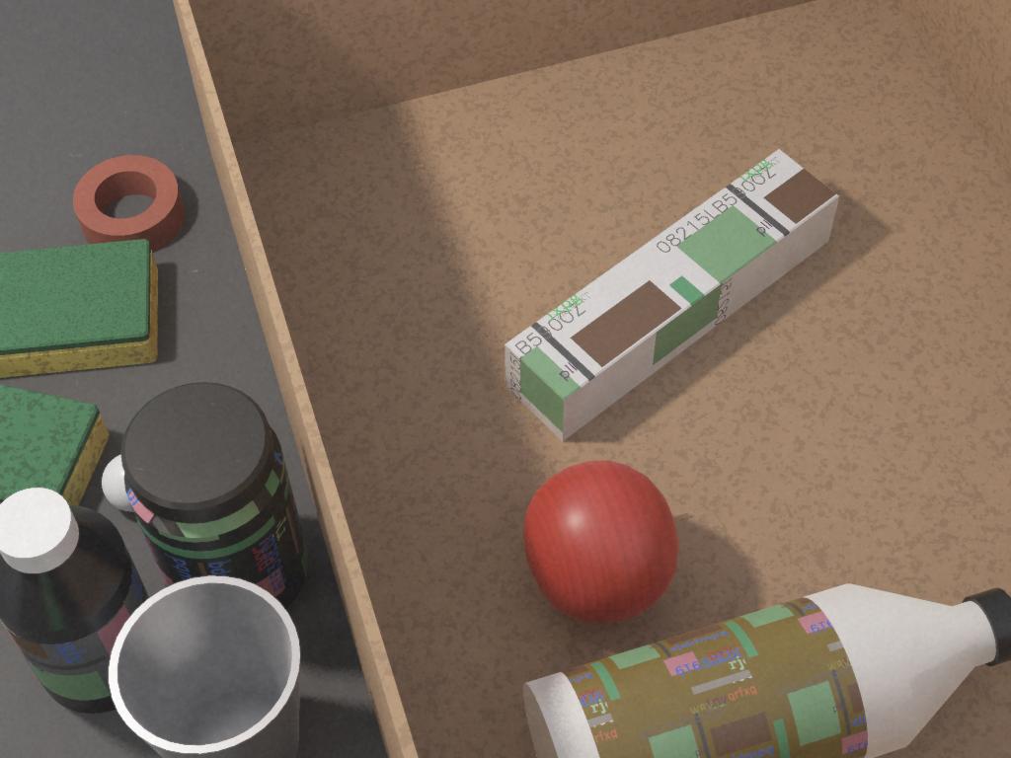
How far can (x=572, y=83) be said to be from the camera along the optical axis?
88.8cm

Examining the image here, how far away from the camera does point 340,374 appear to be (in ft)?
2.568

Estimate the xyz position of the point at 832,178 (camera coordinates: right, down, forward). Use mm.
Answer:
(173, -106, 847)

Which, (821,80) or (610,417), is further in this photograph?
(821,80)

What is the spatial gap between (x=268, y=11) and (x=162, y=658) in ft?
1.095

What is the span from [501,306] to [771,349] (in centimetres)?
13.6

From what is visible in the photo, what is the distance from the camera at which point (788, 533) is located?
73.1 cm

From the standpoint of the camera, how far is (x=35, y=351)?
30.36 inches

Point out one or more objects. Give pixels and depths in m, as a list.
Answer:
- cup [209, 672]: 0.676 m
- bottle [776, 681]: 0.619 m

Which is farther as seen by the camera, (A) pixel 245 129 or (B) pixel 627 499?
(A) pixel 245 129

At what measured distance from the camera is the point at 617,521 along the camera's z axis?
0.658 m

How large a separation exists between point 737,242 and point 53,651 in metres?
0.367

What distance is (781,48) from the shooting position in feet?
2.953

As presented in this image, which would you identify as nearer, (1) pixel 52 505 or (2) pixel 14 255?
(1) pixel 52 505

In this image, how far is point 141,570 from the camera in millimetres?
729

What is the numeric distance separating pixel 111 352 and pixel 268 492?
178 mm

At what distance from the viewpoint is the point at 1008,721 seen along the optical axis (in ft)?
2.231

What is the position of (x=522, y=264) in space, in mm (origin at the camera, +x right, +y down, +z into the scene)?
(9, -59, 819)
